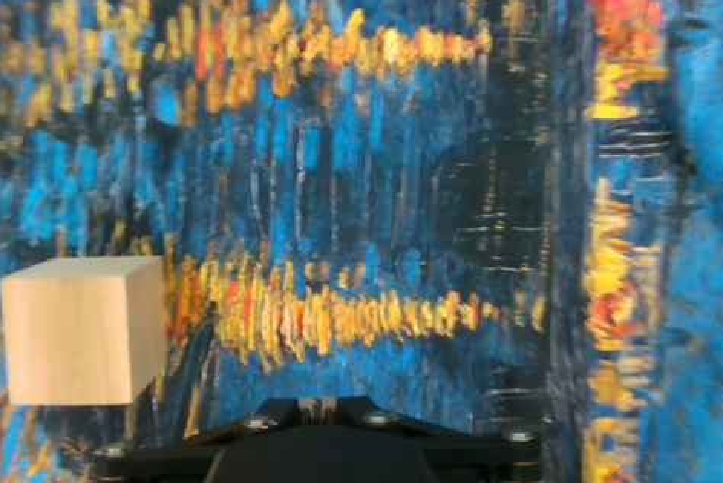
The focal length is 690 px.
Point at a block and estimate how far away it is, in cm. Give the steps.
Pixel: (83, 312)
Opposite edges: (3, 333), (164, 328)
Apparent span = sqrt((164 - 3)^2 + (333 - 328)^2) = 161 px
True span ≈ 7.8 cm
Distance = focal length * true span / apparent span = 690 * 7.8 / 161 = 33.4 cm
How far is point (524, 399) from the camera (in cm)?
37.3
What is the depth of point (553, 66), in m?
0.348
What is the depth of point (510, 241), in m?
0.362
